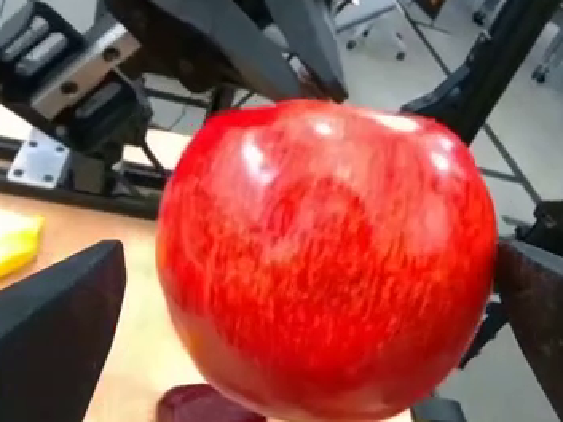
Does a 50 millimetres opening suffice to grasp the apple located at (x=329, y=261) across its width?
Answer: no
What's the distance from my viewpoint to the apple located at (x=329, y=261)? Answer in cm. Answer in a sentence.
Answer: The camera is separated from the apple located at (x=329, y=261) by 8.8 centimetres.
